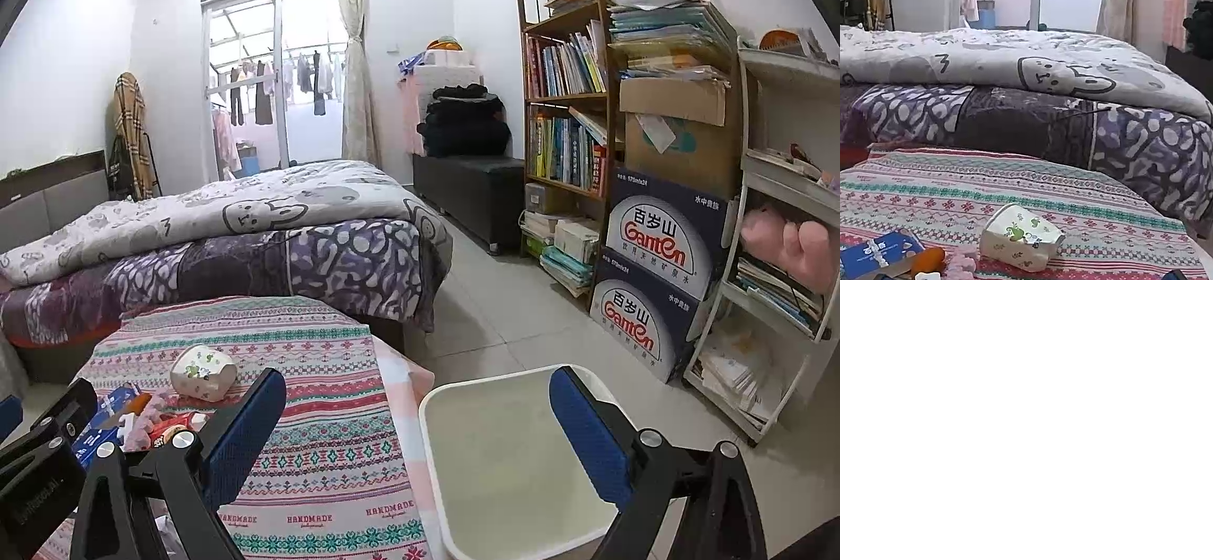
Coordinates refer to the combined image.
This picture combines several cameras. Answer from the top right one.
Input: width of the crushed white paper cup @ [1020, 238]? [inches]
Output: My estimate is 3.4in.
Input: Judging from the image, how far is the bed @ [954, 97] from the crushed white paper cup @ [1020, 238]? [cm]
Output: Roughly 42.3cm in a straight line.
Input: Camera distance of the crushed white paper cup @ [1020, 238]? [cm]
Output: About 37.5cm.
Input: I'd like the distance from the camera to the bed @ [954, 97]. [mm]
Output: Around 686mm.
